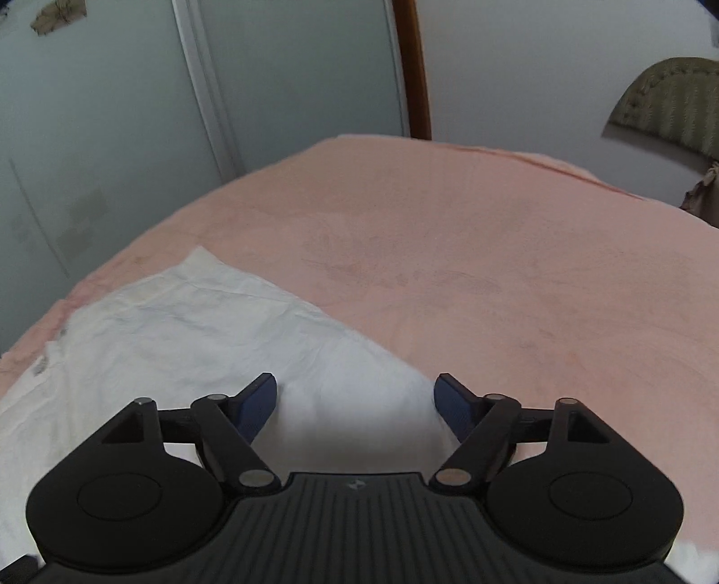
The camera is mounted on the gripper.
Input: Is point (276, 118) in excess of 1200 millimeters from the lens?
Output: No
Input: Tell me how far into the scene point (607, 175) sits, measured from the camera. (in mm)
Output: 813 millimeters
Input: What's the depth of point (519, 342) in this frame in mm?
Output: 181 millimeters
